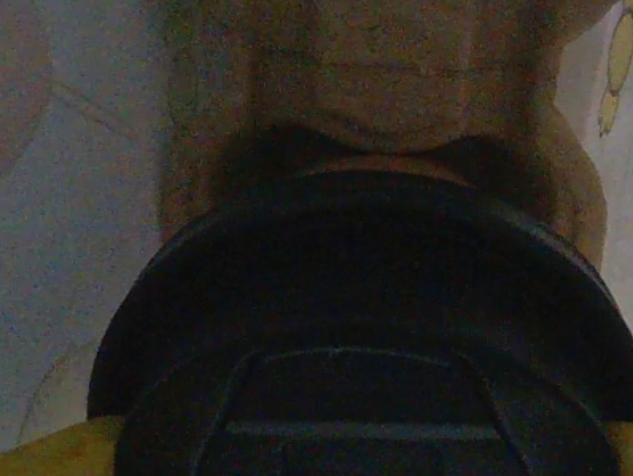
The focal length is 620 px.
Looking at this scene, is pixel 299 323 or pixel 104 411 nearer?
pixel 299 323

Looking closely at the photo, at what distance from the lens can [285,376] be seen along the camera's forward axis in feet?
0.23

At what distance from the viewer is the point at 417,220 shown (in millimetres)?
80

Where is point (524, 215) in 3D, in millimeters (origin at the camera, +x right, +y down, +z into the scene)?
(29, -3, 84)

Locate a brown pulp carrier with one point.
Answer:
(390, 59)

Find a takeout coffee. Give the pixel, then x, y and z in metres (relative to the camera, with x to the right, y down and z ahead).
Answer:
[374,394], at (0.007, 0.018, 0.070)

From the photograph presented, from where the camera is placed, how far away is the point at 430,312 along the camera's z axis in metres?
0.07

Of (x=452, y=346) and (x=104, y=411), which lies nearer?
(x=452, y=346)

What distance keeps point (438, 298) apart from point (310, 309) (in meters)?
0.01

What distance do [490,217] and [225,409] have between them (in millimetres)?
41

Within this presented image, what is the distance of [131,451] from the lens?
0.08 m

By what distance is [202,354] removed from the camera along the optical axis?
7.1 cm

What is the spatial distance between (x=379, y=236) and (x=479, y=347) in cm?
2.0

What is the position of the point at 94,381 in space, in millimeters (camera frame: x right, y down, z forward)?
(-32, 21, 92)

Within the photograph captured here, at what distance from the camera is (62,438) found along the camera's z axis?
0.09 m

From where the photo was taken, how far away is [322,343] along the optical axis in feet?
0.23

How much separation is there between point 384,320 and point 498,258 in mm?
22

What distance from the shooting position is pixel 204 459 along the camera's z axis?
0.07 metres
